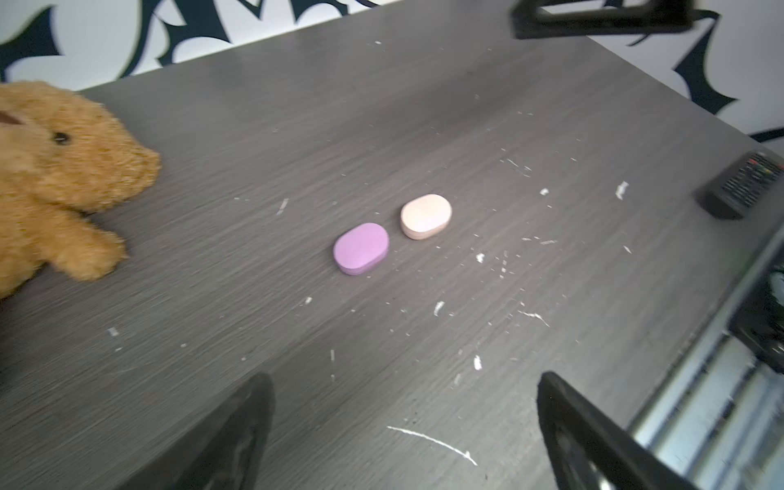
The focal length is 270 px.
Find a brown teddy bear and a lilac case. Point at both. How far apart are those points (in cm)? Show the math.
Brown teddy bear: at (77, 148), depth: about 26.7 cm
Lilac case: at (360, 249), depth: about 28.4 cm
Offset in the image plane: about 29.0 cm
Depth offset = 28.4 - 26.7 = 1.7 cm
Distance = sqrt(offset in the image plane^2 + depth offset^2) = sqrt(29.0^2 + 1.7^2) = 29.0 cm
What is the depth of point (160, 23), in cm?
43.4
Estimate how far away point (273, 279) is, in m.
0.290
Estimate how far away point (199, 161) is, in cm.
35.7
